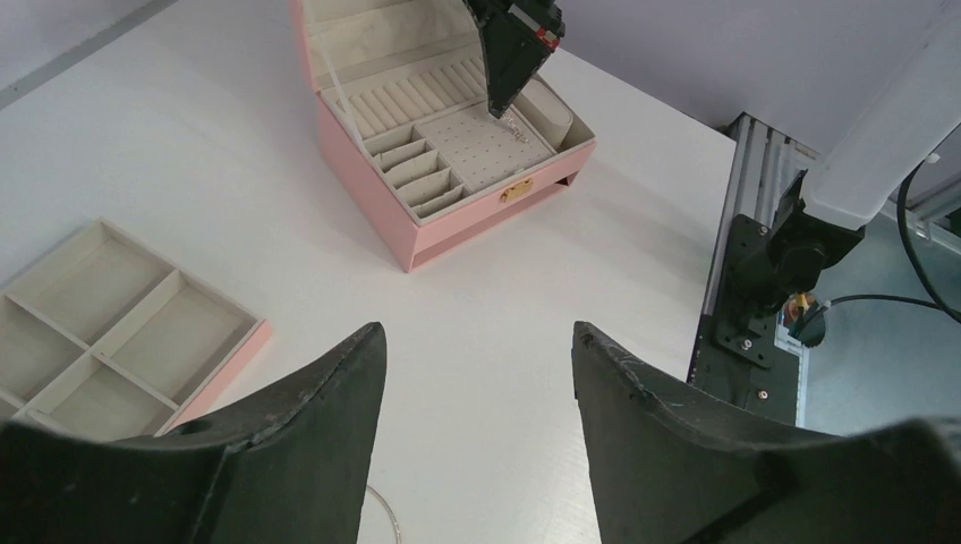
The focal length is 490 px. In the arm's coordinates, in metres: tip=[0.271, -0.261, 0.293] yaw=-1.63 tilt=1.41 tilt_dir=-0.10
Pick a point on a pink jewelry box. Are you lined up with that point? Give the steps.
Pink jewelry box: pixel (442, 170)
Going straight down, the gripper lands at: (402, 468)
Error right in the image ~ 0.012 m
Error up in the image ~ 0.242 m
Image right, in the arm's axes = (cos(yaw), sin(yaw)) = (cos(-1.63), sin(-1.63)) = (-0.059, -0.998)
Image up, in the arm's axes = (-sin(yaw), cos(yaw)) = (0.998, -0.059)
Move = error right * image right + error up * image up = 0.012 * (-0.059, -0.998) + 0.242 * (0.998, -0.059) = (0.241, -0.026) m
Goal = tip + move = (0.271, -0.261) + (0.241, -0.026) = (0.512, -0.287) m
Distance to move = sqrt(0.241**2 + (-0.026)**2) = 0.242 m
Lined up (within 0.02 m)? 0.242 >= 0.02, so no
